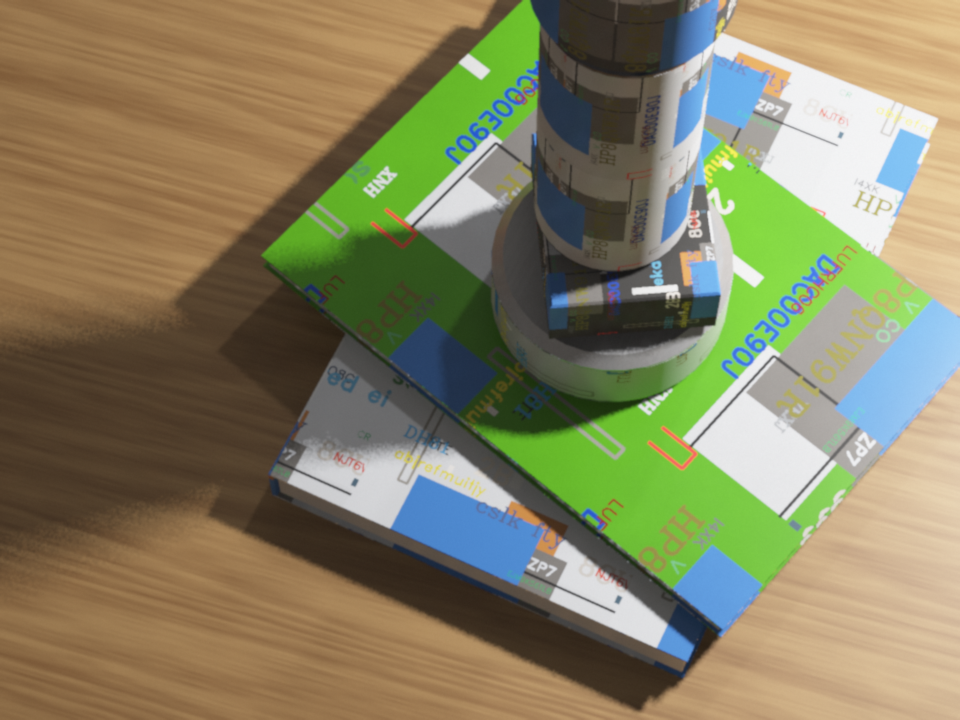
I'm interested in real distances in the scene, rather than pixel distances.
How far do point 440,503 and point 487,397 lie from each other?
0.136ft

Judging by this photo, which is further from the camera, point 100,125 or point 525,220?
point 100,125

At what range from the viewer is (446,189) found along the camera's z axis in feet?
3.079

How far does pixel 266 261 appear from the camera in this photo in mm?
959

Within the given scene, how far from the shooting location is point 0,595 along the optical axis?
90.4 cm

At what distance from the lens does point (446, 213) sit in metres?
0.934

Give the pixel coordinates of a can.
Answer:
[616,156]

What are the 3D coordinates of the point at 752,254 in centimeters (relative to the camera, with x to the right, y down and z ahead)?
(9.9, -3.8, 92.7)

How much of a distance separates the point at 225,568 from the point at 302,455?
0.049 meters

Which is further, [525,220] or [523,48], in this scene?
[523,48]

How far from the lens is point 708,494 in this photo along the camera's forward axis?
0.887 meters

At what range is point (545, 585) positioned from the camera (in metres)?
0.883

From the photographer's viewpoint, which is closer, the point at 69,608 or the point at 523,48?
the point at 69,608

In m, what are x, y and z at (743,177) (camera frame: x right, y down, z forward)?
(0.098, -0.068, 0.940)

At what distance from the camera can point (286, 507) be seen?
91.8cm

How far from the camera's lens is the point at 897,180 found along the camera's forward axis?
94.9 cm

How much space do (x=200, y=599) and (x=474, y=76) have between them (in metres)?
0.222

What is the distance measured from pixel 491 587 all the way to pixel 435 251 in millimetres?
125
